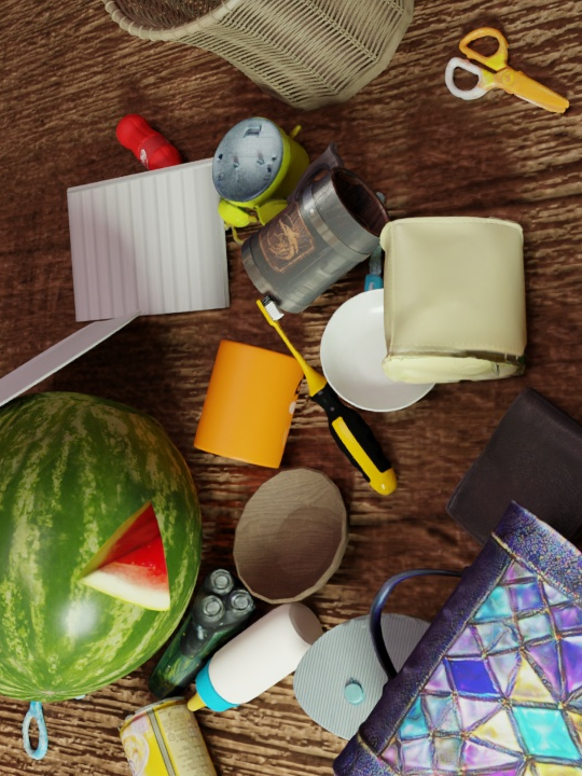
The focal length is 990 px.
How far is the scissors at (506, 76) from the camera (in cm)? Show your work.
Edges: (476, 29), (559, 114)
Real size across the view ≈ 9.8 cm
Size in the image = sqrt((559 - 476)^2 + (114 - 29)^2) = 119 px
Depth = focal length * real size / size in the image = 990 * 9.8 / 119 = 81.5 cm
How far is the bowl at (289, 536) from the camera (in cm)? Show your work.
Edges: (291, 468), (291, 602)
Real size across the view ≈ 11.3 cm
Size in the image = 602 - 468 = 134 px
Depth = focal length * real size / size in the image = 990 * 11.3 / 134 = 83.5 cm
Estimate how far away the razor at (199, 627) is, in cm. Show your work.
Edges: (241, 583), (149, 690)
Real size across the view ≈ 12.4 cm
Size in the image = sqrt((241 - 149)^2 + (690 - 583)^2) = 141 px
Depth = focal length * real size / size in the image = 990 * 12.4 / 141 = 87.1 cm
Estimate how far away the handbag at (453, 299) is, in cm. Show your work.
Edges: (453, 216), (453, 382)
Real size across the view ≈ 12.8 cm
Size in the image = 382 - 216 = 166 px
Depth = focal length * real size / size in the image = 990 * 12.8 / 166 = 76.3 cm
